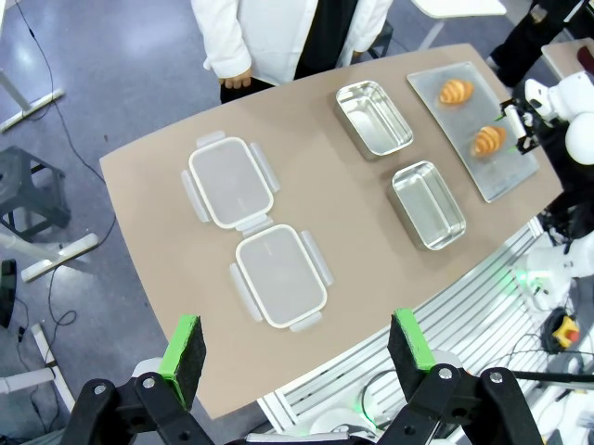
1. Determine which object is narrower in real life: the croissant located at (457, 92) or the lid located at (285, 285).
The croissant
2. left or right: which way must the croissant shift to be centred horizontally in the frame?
Left
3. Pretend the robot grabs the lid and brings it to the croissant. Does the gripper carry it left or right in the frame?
Right
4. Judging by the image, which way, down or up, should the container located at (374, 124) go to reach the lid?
Down
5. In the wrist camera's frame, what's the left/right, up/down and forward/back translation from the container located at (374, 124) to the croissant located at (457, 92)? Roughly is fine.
Right 26cm, then up 13cm, then forward 3cm
